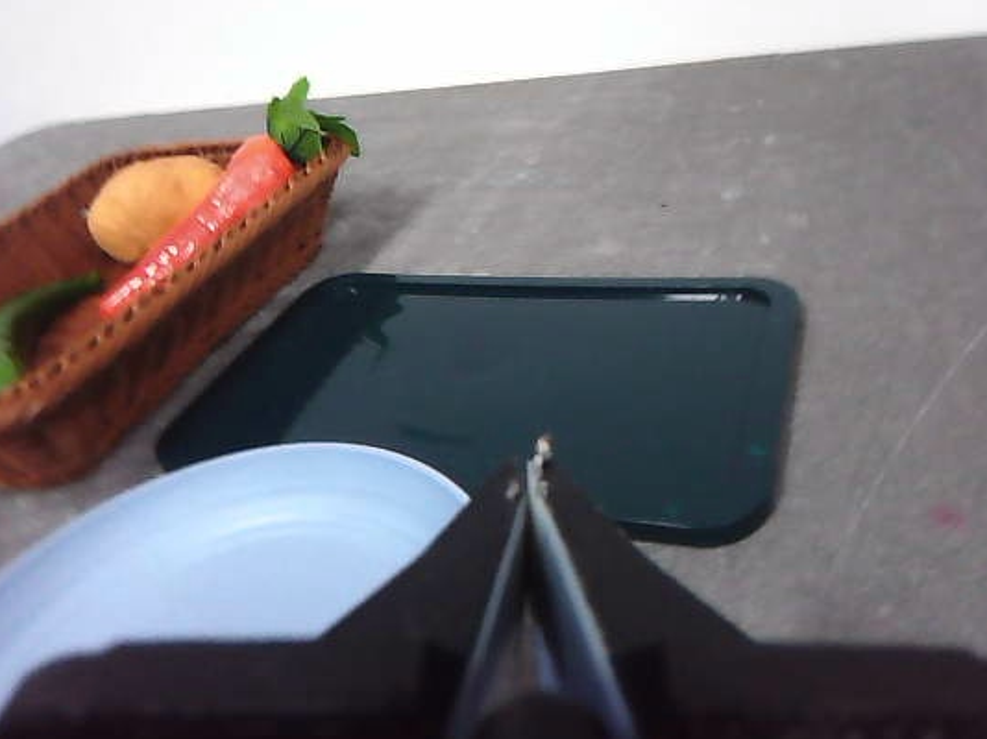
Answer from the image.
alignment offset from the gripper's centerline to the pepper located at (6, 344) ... Left 26.4 centimeters, then down 9.3 centimeters.
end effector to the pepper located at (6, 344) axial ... 28.6 centimeters.
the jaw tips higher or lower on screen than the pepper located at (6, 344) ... Lower.
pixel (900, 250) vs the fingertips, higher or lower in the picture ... Higher.
